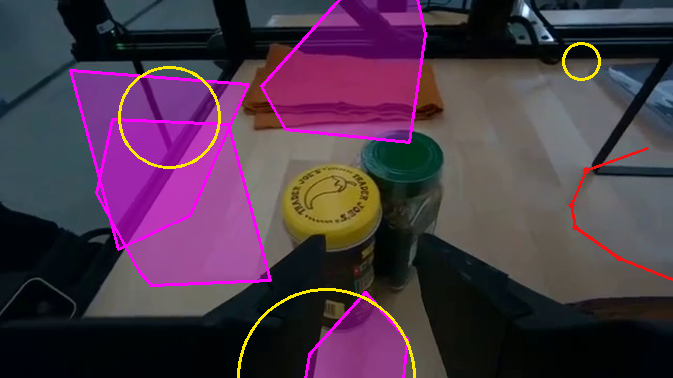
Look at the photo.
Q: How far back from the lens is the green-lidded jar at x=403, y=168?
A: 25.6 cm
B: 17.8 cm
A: B: 17.8 cm
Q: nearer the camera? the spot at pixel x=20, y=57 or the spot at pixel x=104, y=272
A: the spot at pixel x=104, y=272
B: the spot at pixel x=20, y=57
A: A: the spot at pixel x=104, y=272
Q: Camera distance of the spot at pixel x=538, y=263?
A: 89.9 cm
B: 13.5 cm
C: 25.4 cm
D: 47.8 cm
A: C: 25.4 cm
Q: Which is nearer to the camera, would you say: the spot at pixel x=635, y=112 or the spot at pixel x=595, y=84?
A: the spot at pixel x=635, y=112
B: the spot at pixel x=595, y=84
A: A: the spot at pixel x=635, y=112
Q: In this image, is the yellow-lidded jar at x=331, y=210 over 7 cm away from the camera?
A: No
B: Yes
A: B: Yes
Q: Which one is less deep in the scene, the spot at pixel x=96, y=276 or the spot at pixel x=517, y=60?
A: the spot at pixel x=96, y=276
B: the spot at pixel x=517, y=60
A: A: the spot at pixel x=96, y=276
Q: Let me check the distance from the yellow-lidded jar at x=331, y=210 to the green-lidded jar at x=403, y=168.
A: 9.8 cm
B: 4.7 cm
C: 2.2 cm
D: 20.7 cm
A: B: 4.7 cm
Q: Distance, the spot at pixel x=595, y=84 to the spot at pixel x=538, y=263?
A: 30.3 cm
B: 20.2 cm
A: A: 30.3 cm
